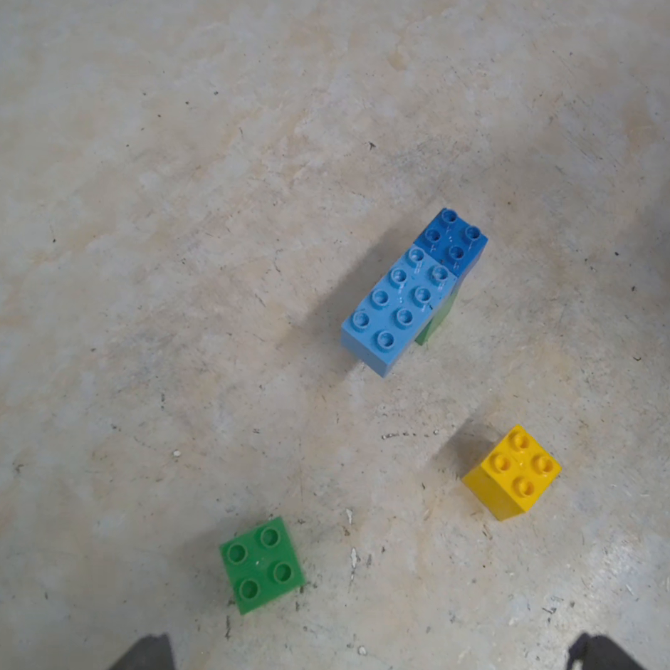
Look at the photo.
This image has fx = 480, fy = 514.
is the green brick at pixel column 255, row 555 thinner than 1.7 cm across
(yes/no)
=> no
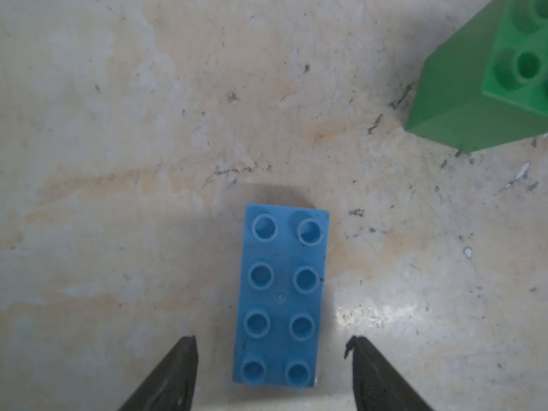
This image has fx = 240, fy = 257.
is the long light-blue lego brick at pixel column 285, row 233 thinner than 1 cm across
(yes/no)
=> no
